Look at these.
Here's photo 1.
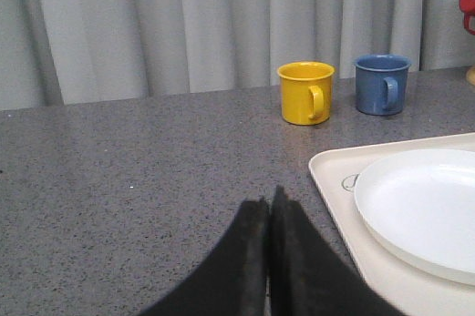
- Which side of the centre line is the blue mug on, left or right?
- Right.
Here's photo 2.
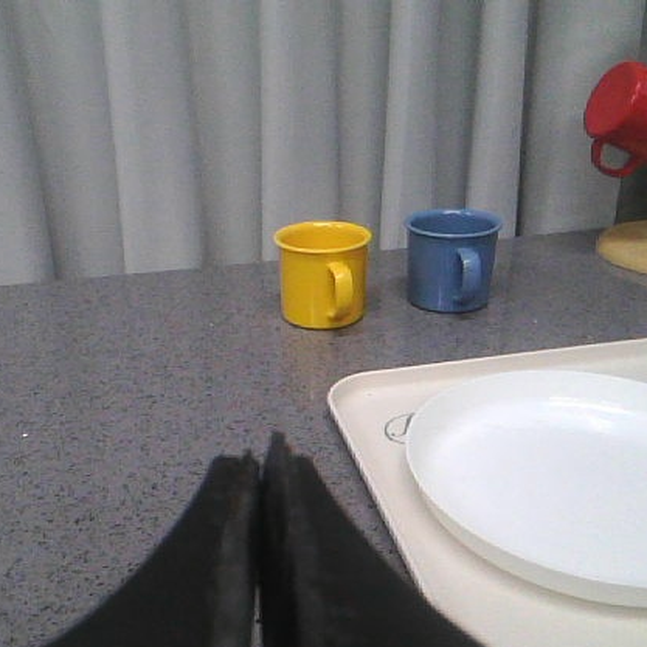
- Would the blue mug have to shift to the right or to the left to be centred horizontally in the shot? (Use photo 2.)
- Left.
